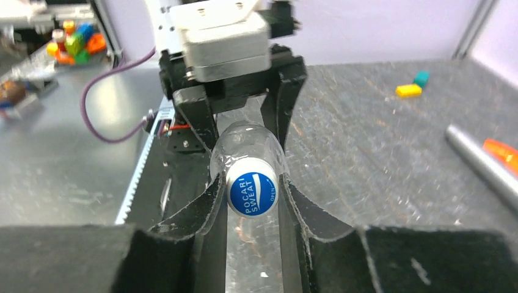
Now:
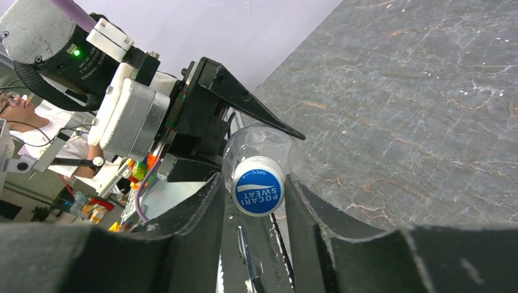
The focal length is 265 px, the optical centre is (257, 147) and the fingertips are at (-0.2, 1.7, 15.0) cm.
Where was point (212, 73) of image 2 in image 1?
[295, 74]
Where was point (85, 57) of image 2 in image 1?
out of view
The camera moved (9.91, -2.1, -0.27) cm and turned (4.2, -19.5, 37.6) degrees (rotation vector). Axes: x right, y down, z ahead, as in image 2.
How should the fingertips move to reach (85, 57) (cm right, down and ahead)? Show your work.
Same point in image 1: out of view, so can't triangulate
Depth ≈ 18.4 cm
Right of the camera ≈ -12.1 cm
Down from the camera ≈ -6.3 cm
Offset = (right, down, depth) - fingertips = (-12.1, -6.3, 18.4) - (-0.2, 1.7, 15.0) = (-11.9, -8.0, 3.4) cm
Between the fingers? no
